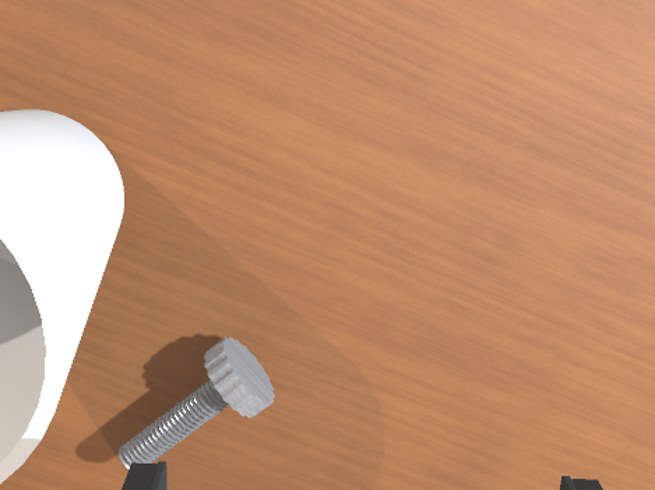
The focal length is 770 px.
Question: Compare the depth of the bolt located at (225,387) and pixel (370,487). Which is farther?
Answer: I think pixel (370,487).

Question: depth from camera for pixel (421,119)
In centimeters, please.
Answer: Pixel (421,119) sits about 22.1 centimeters away.

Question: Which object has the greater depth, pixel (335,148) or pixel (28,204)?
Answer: Pixel (335,148), I'd say.

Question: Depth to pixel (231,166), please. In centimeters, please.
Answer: It's about 22.3 centimeters away.

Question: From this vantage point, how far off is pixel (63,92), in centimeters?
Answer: Maybe 21.4 centimeters.

